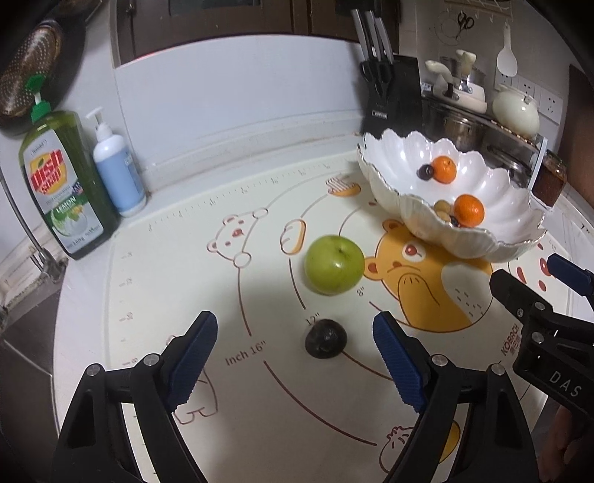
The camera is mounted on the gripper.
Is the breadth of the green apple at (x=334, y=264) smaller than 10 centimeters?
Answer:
yes
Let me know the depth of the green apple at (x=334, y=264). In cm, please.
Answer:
Roughly 16.5 centimeters.
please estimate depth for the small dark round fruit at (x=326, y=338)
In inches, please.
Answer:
Approximately 5.7 inches.
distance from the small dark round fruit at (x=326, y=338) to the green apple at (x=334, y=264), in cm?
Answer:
Just about 5.4 centimeters.
